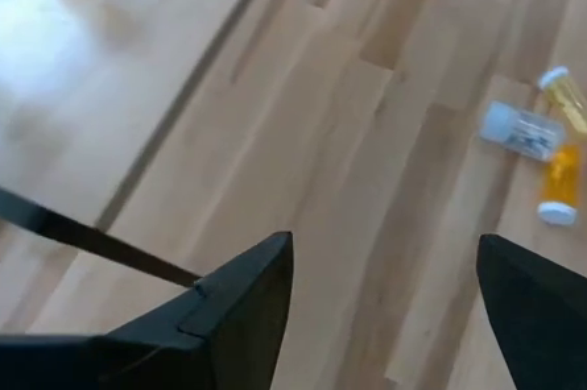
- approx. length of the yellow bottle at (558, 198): 0.064 metres
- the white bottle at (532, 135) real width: 0.034 metres
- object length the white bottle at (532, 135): 0.064 metres
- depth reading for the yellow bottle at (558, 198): 0.334 metres
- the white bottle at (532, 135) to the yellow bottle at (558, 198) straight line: 0.057 metres
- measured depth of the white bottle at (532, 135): 0.355 metres
